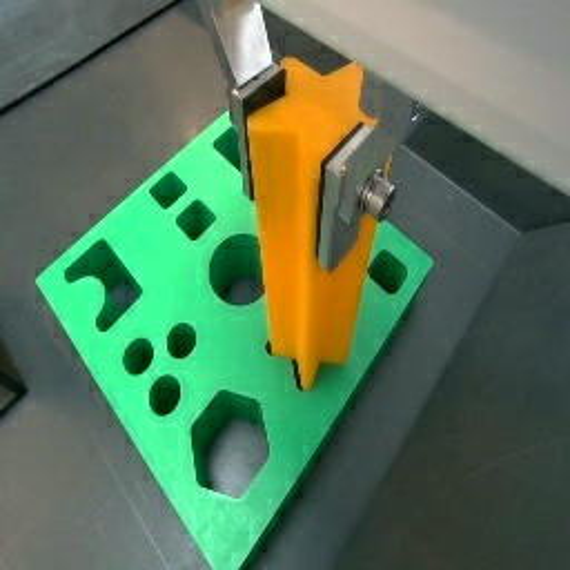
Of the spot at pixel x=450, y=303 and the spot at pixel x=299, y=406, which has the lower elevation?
spot at pixel x=450, y=303
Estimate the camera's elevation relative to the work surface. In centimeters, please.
28.6
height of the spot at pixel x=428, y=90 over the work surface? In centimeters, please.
24.0
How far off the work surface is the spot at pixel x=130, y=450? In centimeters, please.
0.0
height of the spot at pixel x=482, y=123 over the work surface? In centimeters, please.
24.0
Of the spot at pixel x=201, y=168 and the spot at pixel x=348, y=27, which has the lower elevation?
spot at pixel x=201, y=168
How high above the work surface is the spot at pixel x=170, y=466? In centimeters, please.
5.2
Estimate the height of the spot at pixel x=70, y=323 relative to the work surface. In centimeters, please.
5.2
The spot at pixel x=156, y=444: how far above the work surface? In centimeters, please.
5.2
